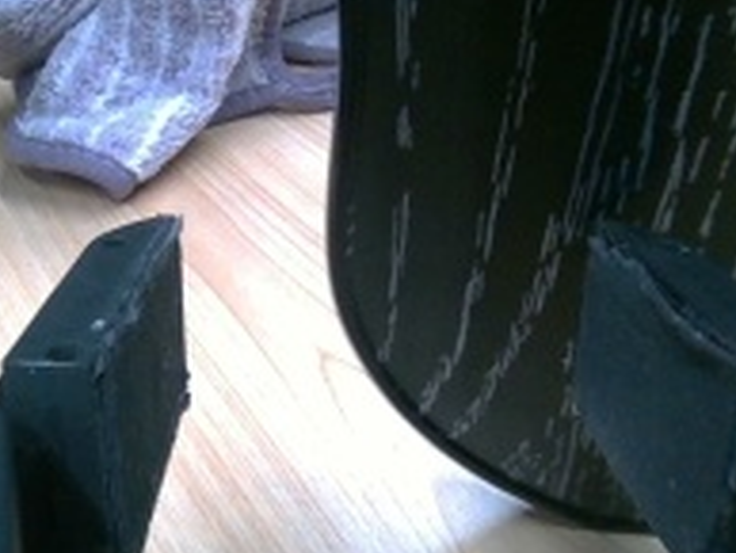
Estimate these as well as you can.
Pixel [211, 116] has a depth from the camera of 29 cm.
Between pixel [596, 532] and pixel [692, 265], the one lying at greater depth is pixel [596, 532].
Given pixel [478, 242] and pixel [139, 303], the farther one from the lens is pixel [478, 242].
